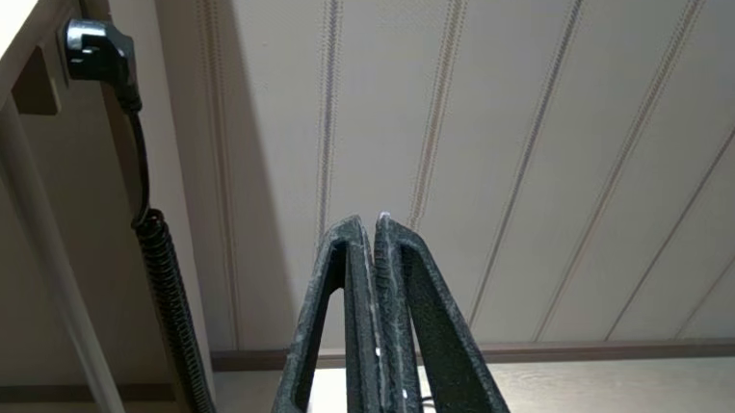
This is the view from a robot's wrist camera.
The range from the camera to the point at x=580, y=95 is 764 mm.
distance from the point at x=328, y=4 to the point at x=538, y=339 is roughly 770 mm
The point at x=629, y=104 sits 778 mm from the camera.
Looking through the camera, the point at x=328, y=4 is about 645 mm away.
